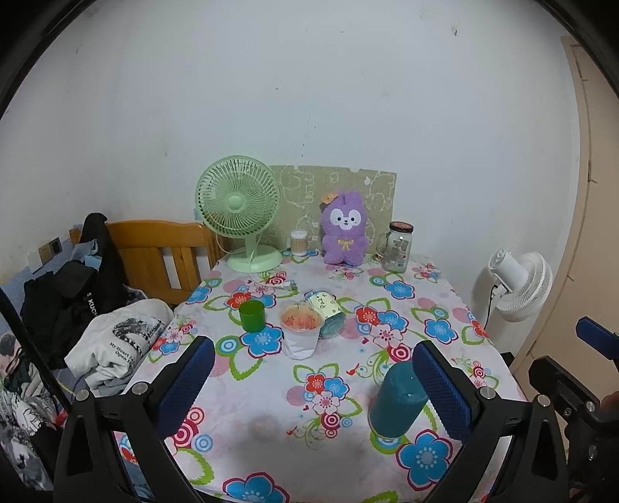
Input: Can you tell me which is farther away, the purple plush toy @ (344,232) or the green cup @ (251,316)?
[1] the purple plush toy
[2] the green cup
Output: [1] the purple plush toy
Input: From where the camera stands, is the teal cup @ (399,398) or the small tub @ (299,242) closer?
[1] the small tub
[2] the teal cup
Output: [2] the teal cup
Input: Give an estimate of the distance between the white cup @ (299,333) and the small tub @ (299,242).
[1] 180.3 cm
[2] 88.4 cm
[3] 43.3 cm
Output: [3] 43.3 cm
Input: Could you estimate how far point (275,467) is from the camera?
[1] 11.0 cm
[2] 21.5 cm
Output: [2] 21.5 cm
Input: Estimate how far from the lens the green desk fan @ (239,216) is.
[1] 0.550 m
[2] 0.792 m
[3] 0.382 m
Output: [1] 0.550 m
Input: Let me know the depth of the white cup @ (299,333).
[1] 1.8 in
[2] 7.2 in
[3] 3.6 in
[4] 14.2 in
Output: [4] 14.2 in
